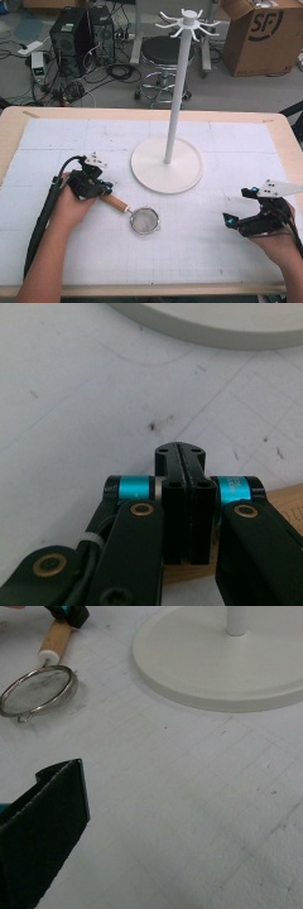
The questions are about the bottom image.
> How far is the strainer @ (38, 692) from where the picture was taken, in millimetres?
About 275 mm
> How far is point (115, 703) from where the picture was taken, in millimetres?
About 244 mm
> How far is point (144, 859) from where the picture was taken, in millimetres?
About 153 mm
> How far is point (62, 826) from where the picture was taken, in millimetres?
About 83 mm
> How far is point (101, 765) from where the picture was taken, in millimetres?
About 203 mm
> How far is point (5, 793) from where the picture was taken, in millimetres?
About 204 mm
